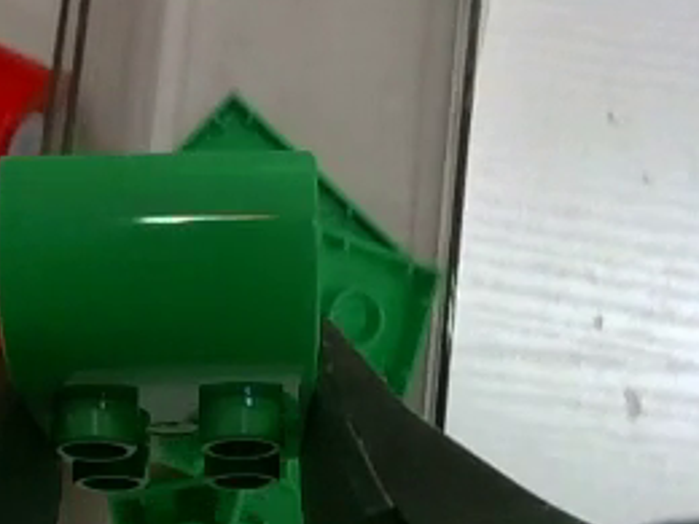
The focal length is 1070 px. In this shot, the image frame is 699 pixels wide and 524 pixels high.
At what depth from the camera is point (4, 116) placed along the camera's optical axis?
22.2 cm

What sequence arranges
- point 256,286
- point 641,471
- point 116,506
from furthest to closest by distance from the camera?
point 641,471 > point 116,506 > point 256,286

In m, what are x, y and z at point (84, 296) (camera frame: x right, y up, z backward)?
(-0.028, -0.004, -0.109)

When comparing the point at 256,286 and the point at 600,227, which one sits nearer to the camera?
the point at 256,286

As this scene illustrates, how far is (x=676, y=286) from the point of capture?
25.3cm

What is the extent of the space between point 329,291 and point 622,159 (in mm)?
81

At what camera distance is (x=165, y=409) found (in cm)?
12.3

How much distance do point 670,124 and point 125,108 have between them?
130mm

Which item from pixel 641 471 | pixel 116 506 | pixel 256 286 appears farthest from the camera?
pixel 641 471

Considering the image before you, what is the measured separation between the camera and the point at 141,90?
26.0 centimetres

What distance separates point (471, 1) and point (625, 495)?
116 millimetres

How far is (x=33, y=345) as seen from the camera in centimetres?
11.0

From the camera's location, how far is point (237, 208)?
11.0cm

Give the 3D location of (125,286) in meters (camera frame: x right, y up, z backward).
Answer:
(-0.024, -0.003, -0.110)

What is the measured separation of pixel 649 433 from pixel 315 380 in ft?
0.495

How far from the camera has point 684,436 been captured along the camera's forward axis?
24.9 centimetres

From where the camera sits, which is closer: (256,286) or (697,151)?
(256,286)

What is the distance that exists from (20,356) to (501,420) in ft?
0.521

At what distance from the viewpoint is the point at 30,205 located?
4.26 inches

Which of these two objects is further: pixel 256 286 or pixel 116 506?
pixel 116 506

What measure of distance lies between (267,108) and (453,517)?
0.188 m

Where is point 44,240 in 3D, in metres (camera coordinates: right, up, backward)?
(-0.032, 0.002, -0.108)

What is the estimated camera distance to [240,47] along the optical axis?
26.1cm
